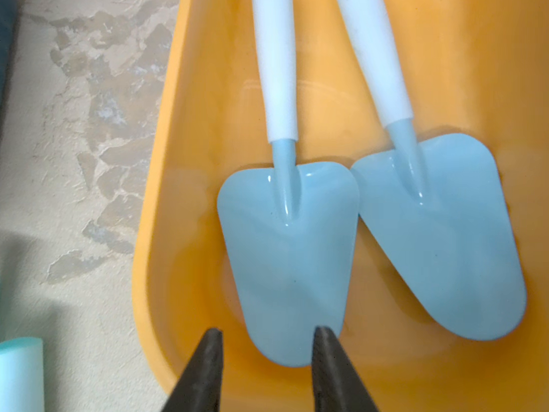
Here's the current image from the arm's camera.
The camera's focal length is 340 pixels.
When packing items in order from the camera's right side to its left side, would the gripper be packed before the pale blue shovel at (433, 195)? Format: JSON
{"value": "no"}

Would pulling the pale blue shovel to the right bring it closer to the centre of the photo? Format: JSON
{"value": "no"}

